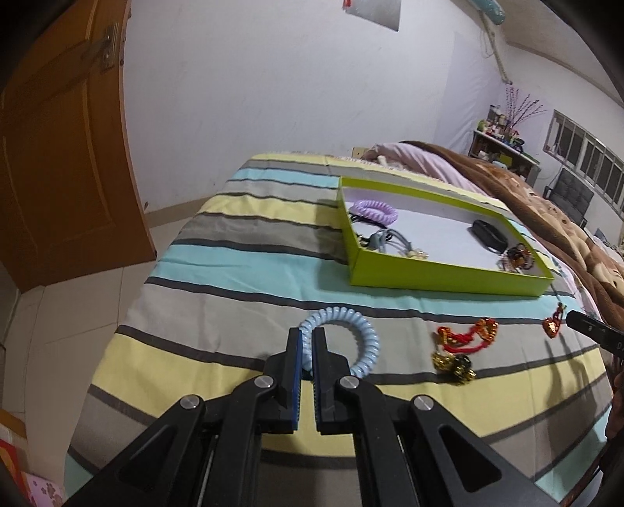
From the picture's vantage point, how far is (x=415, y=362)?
0.461 ft

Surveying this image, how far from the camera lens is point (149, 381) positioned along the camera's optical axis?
0.110 metres

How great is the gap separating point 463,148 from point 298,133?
1779 mm

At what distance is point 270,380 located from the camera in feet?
0.255

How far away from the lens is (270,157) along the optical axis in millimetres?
399

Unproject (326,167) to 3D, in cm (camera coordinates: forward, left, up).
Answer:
(38.1, -3.0, 18.0)

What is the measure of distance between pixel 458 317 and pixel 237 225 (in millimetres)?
221

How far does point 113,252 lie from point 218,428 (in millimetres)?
1082

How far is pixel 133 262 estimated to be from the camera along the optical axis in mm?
838

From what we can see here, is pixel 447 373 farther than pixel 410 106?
No

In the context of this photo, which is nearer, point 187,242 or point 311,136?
point 187,242

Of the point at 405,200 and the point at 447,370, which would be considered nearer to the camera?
the point at 447,370

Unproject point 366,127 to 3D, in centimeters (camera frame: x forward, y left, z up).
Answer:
(126.6, -35.3, 90.4)

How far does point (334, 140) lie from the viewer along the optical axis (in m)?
1.251

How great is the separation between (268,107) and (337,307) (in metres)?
1.188

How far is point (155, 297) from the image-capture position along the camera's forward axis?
15.5cm

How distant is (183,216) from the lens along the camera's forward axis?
113.5cm

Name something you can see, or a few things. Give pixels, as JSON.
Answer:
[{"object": "small red charm", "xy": [553, 323]}, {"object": "wooden door", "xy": [58, 155]}, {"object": "light blue spiral hair tie", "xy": [351, 335]}]
